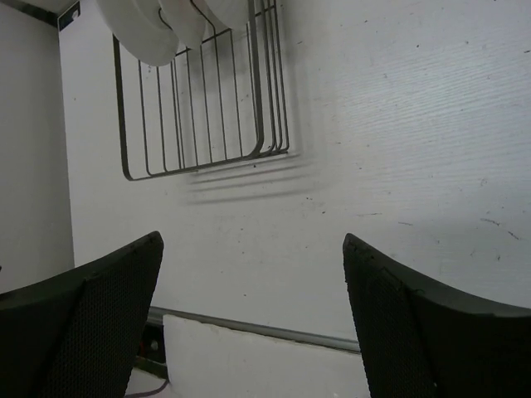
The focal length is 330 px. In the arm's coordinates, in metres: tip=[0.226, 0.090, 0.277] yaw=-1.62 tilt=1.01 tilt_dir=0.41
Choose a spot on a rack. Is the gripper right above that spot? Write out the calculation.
Rack: pixel (259, 108)
Spot straight below the gripper: (396, 215)
Offset right in the image: about -0.138 m
Offset up in the image: about 0.124 m
Image right, in the arm's axes = (cos(yaw), sin(yaw)) = (cos(-1.62), sin(-1.62)) = (-0.049, -0.999)
Image up, in the arm's axes = (-sin(yaw), cos(yaw)) = (0.999, -0.049)
Move = offset right * image right + offset up * image up = -0.138 * (-0.049, -0.999) + 0.124 * (0.999, -0.049) = (0.131, 0.132) m
Goal = tip + move = (0.226, 0.090) + (0.131, 0.132) = (0.357, 0.222) m
Distance to move = sqrt(0.131^2 + 0.132^2) = 0.186 m
Lined up (within 0.02 m)? 0.186 >= 0.02, so no
